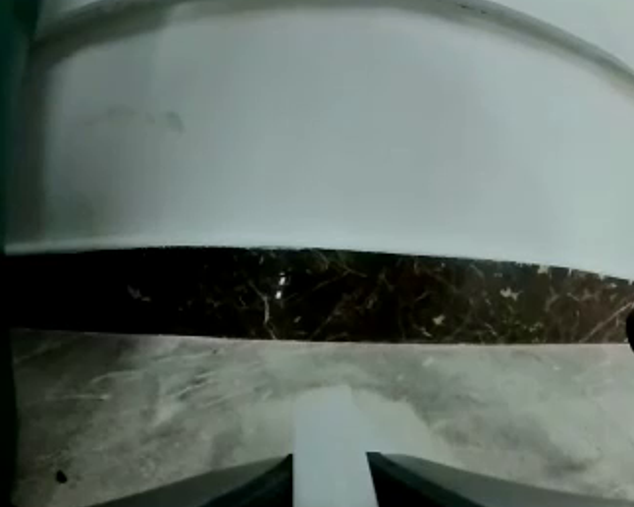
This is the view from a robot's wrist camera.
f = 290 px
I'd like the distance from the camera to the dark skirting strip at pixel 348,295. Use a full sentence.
Along the camera's viewing axis, the dark skirting strip at pixel 348,295 is 272 millimetres out.
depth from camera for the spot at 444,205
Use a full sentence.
The range from the camera to the spot at 444,205 is 261 millimetres.
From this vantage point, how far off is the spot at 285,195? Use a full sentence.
The depth of the spot at 285,195 is 262 millimetres.
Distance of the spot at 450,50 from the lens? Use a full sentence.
The spot at 450,50 has a depth from the camera of 231 millimetres.
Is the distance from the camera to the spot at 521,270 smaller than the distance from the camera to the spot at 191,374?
no
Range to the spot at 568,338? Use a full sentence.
Looking through the camera, the spot at 568,338 is about 285 millimetres away.
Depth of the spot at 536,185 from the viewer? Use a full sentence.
Measured from the camera, the spot at 536,185 is 253 millimetres away.
